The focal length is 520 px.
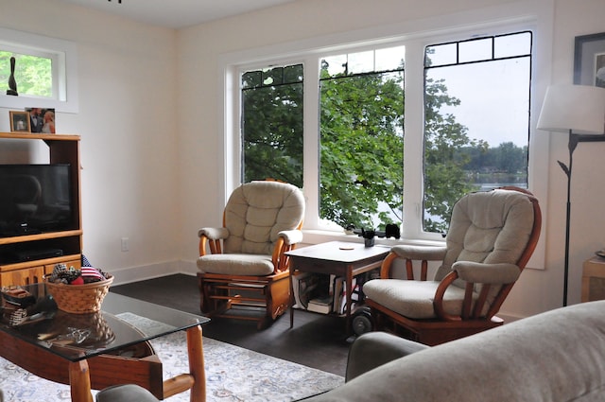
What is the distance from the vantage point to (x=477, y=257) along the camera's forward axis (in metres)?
3.07

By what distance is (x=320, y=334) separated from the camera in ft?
11.7

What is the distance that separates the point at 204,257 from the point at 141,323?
1.47 metres

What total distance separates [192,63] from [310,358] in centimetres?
358

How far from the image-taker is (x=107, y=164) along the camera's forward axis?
5.05 m

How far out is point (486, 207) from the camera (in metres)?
3.12

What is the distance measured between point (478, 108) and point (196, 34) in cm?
309

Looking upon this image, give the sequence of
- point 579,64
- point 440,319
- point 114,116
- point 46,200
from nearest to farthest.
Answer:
point 440,319
point 579,64
point 46,200
point 114,116

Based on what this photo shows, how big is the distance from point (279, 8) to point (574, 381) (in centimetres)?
454

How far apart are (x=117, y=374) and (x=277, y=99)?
337cm

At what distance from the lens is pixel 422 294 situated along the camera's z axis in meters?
2.84

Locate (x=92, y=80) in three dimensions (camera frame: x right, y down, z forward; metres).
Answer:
(-1.99, -1.13, 4.88)

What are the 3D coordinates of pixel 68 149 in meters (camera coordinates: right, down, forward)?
(-1.98, -0.43, 4.38)

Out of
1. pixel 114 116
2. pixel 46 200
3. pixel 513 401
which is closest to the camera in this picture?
pixel 513 401

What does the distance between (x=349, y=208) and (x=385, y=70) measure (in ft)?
3.94

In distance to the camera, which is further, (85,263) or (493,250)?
(85,263)

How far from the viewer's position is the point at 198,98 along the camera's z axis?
543 cm

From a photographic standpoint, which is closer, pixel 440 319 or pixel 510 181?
pixel 440 319

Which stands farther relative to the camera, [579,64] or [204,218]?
[204,218]

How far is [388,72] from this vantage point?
4238mm

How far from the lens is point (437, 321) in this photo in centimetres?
276

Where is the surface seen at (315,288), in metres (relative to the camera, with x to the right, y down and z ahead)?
(0.09, 0.64, 3.77)

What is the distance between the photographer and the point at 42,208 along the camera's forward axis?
13.7ft
